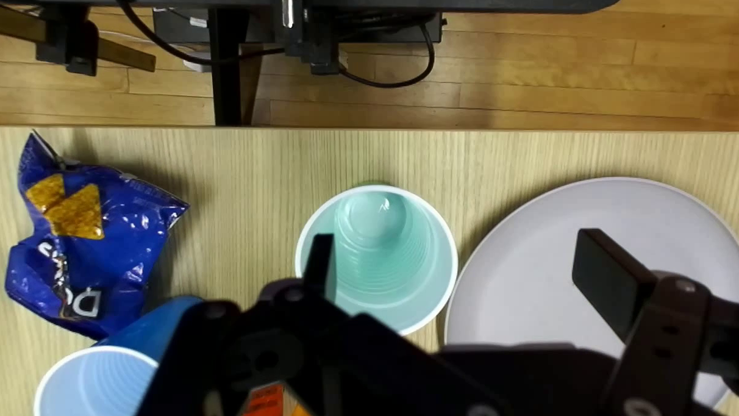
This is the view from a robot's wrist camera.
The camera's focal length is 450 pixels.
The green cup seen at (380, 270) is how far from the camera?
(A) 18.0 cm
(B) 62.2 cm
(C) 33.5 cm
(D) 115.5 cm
(C)
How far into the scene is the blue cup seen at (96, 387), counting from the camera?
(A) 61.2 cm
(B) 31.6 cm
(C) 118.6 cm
(B)
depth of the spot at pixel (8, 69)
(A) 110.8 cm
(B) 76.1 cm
(A)
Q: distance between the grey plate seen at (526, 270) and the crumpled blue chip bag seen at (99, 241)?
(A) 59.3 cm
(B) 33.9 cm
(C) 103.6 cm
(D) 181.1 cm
(B)
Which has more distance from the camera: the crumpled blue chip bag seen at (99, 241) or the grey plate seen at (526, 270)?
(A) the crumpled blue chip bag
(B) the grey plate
(B)
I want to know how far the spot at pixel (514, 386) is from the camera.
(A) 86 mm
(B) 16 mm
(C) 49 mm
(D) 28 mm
(A)
